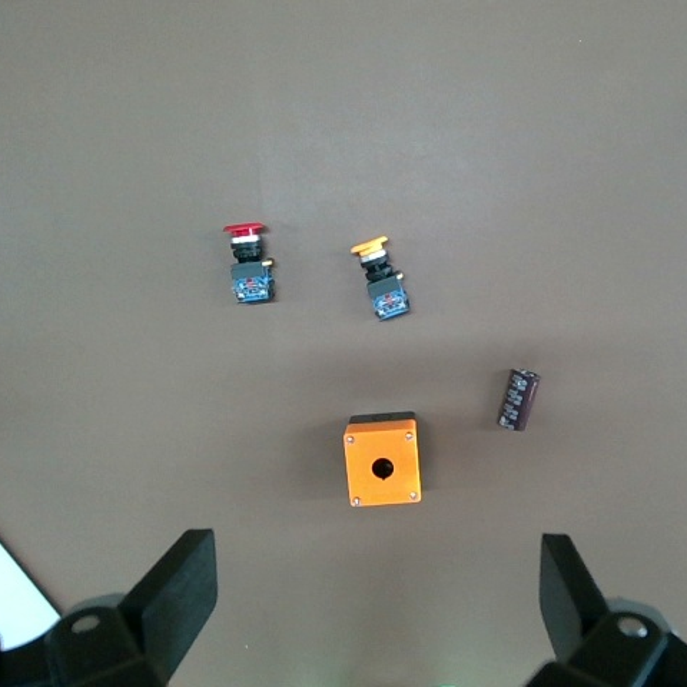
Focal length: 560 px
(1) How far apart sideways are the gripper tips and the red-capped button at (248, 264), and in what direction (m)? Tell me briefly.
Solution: Should be 0.16 metres left.
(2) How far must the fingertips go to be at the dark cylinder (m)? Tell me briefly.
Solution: Approximately 0.44 metres.
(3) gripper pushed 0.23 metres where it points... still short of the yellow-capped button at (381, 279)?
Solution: Yes
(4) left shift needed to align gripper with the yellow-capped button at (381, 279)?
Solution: Yes
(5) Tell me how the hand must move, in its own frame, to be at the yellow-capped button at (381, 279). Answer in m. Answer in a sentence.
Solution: Move 0.02 metres left, 0.08 metres up and 0.41 metres forward.
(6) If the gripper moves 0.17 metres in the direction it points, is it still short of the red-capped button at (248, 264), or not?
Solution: Yes
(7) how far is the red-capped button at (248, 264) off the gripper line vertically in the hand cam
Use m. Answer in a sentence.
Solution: Move 0.10 metres up.
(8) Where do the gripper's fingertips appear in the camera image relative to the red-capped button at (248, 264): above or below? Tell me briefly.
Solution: The gripper's fingertips appear below the red-capped button at (248, 264) in the camera image.
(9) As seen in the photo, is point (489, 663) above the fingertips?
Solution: No.
